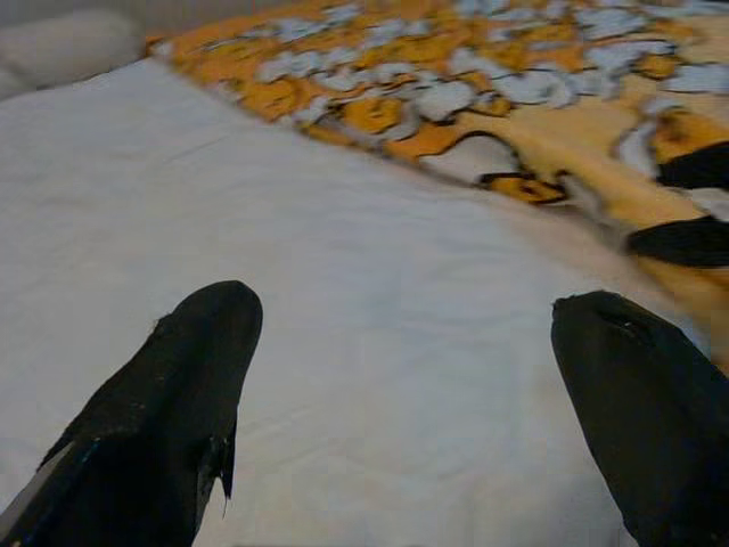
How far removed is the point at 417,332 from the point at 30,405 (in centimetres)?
26.9

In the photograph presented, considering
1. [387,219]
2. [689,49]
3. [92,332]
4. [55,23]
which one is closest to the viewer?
[92,332]

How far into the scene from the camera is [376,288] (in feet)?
1.23

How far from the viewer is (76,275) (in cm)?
42.4

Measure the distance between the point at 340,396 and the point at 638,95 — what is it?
0.54 meters

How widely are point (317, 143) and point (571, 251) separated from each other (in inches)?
13.43

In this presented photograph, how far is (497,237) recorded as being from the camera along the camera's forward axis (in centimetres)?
41.0

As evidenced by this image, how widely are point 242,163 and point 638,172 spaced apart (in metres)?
0.43

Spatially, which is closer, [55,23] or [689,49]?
[689,49]

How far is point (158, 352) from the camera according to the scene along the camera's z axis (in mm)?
70

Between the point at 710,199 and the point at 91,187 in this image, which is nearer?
the point at 710,199

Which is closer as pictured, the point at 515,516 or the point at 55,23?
the point at 515,516

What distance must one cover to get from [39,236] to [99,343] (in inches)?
8.19

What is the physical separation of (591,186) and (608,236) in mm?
47

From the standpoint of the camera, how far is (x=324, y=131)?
596 millimetres

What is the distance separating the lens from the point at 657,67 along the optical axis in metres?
0.63

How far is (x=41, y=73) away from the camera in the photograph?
0.88 metres

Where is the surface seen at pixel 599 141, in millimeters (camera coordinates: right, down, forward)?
(248, -143, 496)

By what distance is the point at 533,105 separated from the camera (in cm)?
57.9

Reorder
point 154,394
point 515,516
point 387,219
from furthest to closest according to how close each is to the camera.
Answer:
point 387,219 → point 515,516 → point 154,394

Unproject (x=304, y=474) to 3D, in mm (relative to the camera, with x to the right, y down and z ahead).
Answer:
(-36, 112, 263)

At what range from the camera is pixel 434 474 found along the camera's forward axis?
0.849 ft

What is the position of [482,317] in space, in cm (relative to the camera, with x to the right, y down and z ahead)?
(8.4, 3.1, 34.3)
